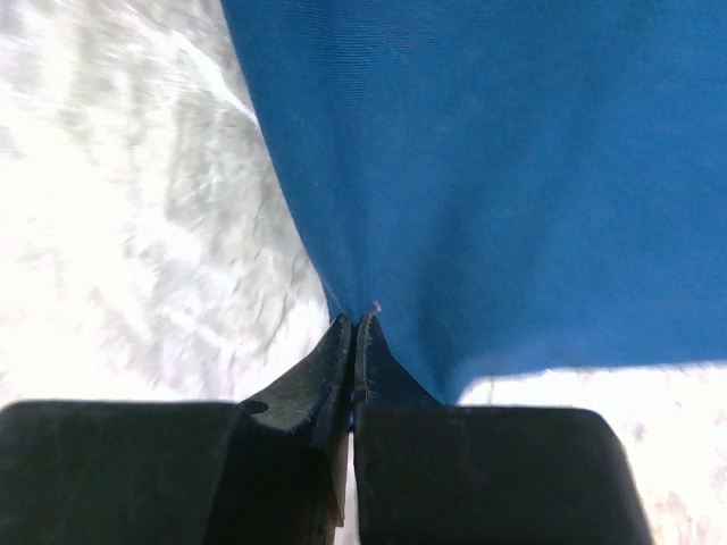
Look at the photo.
The photo places the point at (601, 209) at a depth of 6 inches.
The distance from the camera to the point at (158, 265) is 6 inches.
Of the point at (370, 44) and the point at (579, 334), the camera is closer to the point at (370, 44).
